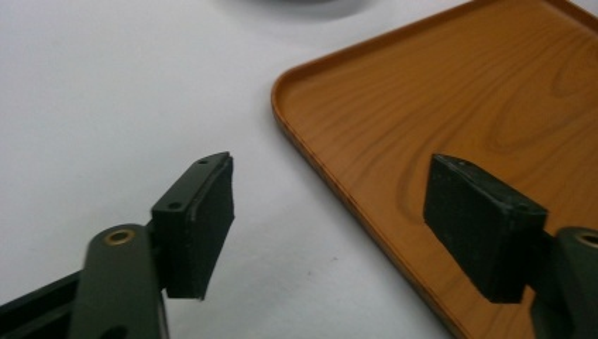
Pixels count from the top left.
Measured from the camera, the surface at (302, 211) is 16.5 cm away.
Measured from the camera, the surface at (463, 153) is 20.4 cm away.
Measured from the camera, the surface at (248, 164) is 17.6 cm away.
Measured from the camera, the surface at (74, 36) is 21.0 cm away.
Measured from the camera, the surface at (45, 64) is 19.3 cm away.
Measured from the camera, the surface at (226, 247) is 14.9 cm away.
